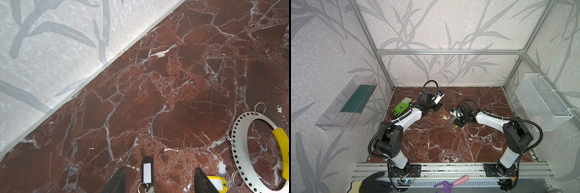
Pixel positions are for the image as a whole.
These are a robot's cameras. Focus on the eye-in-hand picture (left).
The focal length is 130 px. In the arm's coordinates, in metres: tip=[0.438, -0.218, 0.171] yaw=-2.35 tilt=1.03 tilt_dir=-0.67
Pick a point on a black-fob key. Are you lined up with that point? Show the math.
Black-fob key: at (147, 172)
Spot straight below the gripper: (175, 183)
Offset right in the picture ~ -0.048 m
Offset up in the picture ~ 0.016 m
Picture right, in the arm's axes = (cos(yaw), sin(yaw)) = (cos(-2.35), sin(-2.35)) = (-0.703, -0.711)
Picture up, in the arm's axes = (-sin(yaw), cos(yaw)) = (0.711, -0.703)
Move = offset right * picture right + offset up * picture up = -0.048 * (-0.703, -0.711) + 0.016 * (0.711, -0.703) = (0.045, 0.023) m
New position = tip + move = (0.438, -0.218) + (0.045, 0.023) = (0.483, -0.195) m
Length of the move = sqrt(0.045**2 + 0.023**2) = 0.051 m
Lined up (within 0.02 m)? 0.051 >= 0.02, so no
